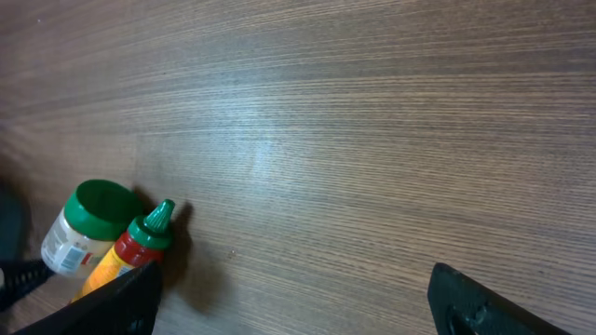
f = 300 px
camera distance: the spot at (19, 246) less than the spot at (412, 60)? no
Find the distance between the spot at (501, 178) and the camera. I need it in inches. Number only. 8
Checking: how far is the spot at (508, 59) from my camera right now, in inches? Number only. 8
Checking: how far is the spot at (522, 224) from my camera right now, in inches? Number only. 7
